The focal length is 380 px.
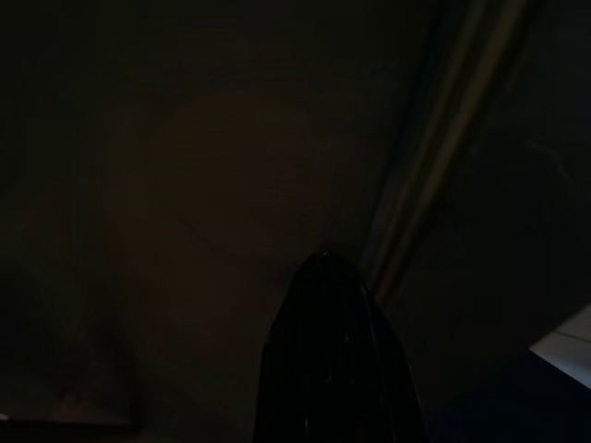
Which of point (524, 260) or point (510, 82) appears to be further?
point (524, 260)

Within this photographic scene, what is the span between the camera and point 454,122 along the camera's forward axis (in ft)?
0.249

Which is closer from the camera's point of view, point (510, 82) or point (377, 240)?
point (510, 82)

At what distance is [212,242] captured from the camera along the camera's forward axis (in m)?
0.110

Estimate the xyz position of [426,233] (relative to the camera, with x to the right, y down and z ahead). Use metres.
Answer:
(0.031, 0.003, 0.093)

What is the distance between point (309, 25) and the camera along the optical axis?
0.241 feet

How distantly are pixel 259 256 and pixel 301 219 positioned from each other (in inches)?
0.74

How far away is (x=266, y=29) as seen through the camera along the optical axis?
0.075 meters

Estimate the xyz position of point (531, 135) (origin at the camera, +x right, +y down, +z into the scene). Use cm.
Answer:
(4.7, -1.7, 7.7)

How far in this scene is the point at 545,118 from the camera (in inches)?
2.97

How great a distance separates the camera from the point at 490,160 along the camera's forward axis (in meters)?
0.080

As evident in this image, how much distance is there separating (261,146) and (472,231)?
2.16 inches

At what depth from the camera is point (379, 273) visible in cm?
10.1

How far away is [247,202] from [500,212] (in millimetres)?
62

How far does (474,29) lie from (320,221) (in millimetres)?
53

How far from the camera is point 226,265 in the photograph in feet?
0.371

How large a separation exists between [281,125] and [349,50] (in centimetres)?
2.2

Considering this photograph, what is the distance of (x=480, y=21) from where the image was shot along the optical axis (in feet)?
0.213

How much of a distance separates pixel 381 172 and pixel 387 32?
2.9cm

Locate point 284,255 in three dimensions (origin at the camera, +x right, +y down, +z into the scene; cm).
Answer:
(-0.5, 1.0, 10.7)
